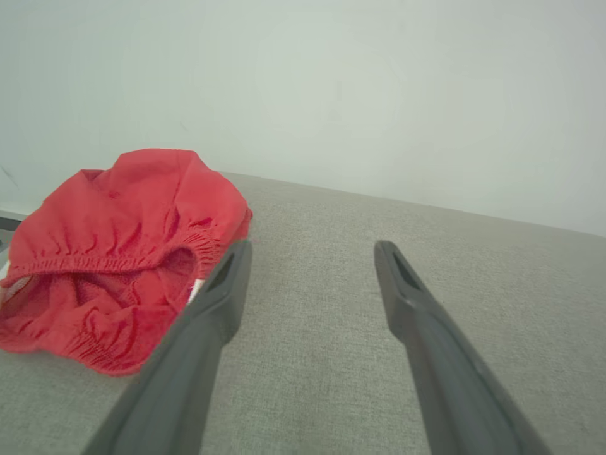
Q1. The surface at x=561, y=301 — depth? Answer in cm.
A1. Depth: 29.0 cm.

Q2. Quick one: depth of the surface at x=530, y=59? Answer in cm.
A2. I'd estimate 52.7 cm.

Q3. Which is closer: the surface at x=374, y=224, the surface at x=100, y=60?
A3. Closer: the surface at x=374, y=224

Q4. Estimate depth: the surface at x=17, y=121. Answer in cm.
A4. The depth is 65.0 cm.

